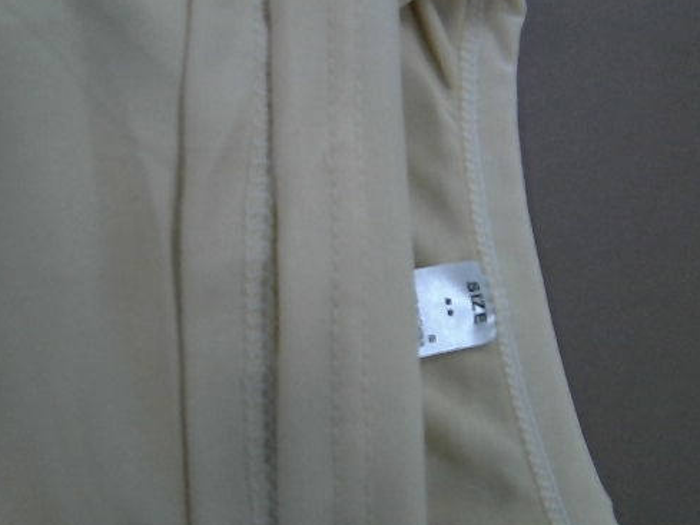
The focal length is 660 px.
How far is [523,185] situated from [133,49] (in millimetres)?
100

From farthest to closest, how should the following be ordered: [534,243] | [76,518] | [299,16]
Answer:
[534,243] → [299,16] → [76,518]

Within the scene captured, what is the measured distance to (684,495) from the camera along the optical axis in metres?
0.174

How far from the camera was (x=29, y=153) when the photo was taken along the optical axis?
13.7 centimetres

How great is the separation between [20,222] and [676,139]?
0.558 feet

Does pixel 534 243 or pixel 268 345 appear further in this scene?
pixel 534 243

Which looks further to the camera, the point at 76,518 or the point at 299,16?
the point at 299,16

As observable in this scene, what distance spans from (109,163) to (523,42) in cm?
11.3

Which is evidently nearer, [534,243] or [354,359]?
[354,359]

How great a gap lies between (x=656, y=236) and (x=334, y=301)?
96mm

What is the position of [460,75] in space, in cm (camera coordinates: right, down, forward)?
(2.8, -4.8, 17.0)

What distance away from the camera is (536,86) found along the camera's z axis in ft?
0.590

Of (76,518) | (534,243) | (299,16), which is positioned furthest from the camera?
(534,243)

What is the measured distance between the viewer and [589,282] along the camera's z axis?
176 millimetres

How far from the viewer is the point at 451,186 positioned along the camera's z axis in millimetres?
164

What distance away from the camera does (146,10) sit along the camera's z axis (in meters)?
0.149

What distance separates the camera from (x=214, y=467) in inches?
5.36

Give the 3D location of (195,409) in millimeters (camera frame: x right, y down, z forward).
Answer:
(-32, 31, 136)

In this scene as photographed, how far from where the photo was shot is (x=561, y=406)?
0.539 ft

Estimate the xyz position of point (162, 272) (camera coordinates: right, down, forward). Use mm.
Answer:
(-40, 2, 139)

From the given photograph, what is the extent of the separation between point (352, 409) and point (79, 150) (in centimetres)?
8.1

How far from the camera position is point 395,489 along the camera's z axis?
0.146 metres

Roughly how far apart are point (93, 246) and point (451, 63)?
0.320 feet
